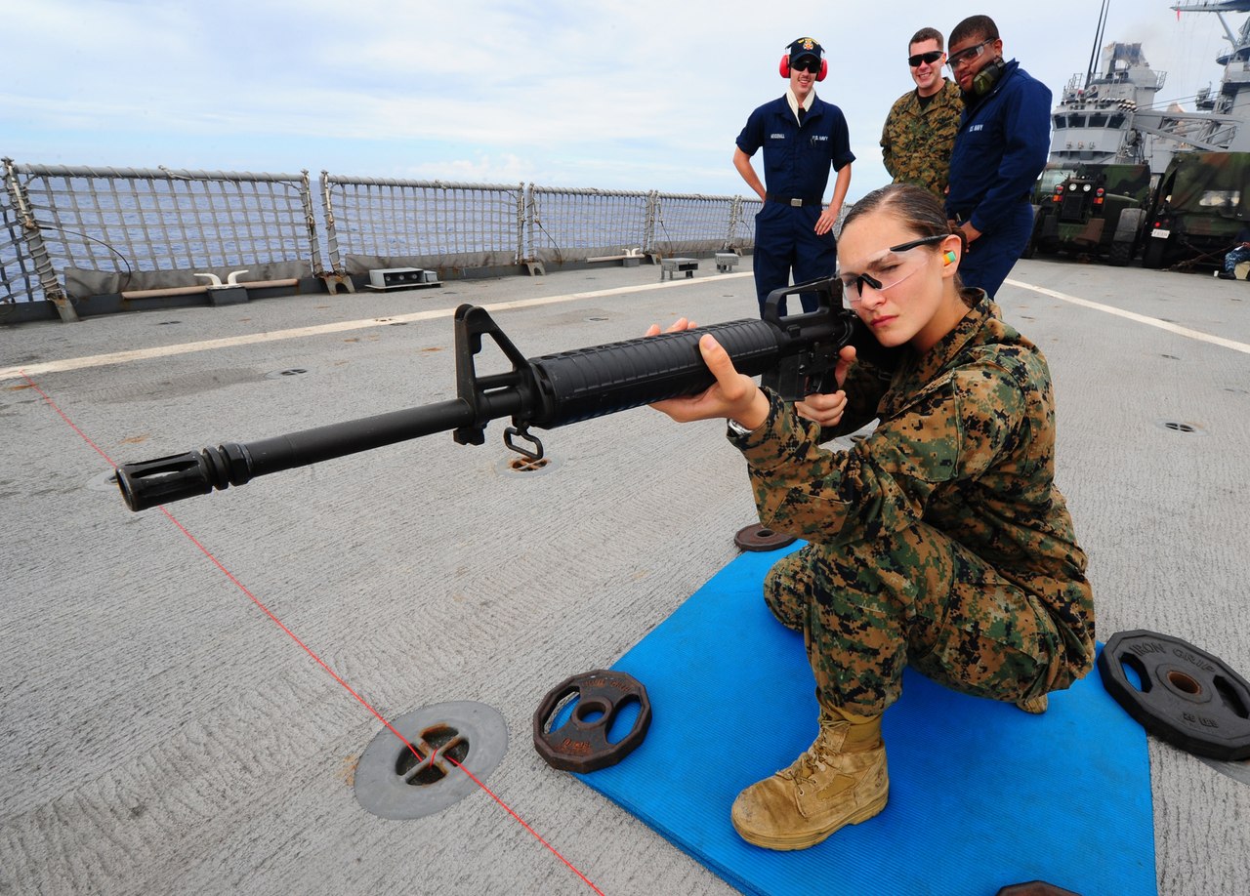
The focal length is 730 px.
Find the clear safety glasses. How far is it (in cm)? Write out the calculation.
Pixel: (889, 268)
Opposite edges: (843, 294), (949, 234)
Span in pixels = √((949 − 843)² + (294 − 234)²) = 122 px
Physical span ≈ 17.4 cm
Distance from the camera = focal length × physical span / span in pixels = 730 × 17.4 / 122 = 104.1 cm
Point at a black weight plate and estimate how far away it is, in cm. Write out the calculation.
Pixel: (586, 731)
Opposite edges: (539, 753), (644, 687)
Span in pixels = √((644 − 539)² + (753 − 687)²) = 124 px
Physical span ≈ 19.6 cm
Distance from the camera = focal length × physical span / span in pixels = 730 × 19.6 / 124 = 115.4 cm
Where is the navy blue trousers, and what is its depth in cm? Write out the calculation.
Pixel: (790, 251)
Opposite edges: (784, 312), (789, 205)
Span in pixels = √((789 − 784)² + (312 − 205)²) = 107 px
Physical span ≈ 44.1 cm
Distance from the camera = focal length × physical span / span in pixels = 730 × 44.1 / 107 = 300.9 cm
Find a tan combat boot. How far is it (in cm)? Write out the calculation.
Pixel: (819, 788)
Opposite edges: (746, 841), (880, 740)
Span in pixels = √((880 − 746)² + (841 − 740)²) = 168 px
Physical span ≈ 23.8 cm
Distance from the camera = focal length × physical span / span in pixels = 730 × 23.8 / 168 = 103.4 cm
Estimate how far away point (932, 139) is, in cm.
279.4
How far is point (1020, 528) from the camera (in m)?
1.084
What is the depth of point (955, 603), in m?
1.022
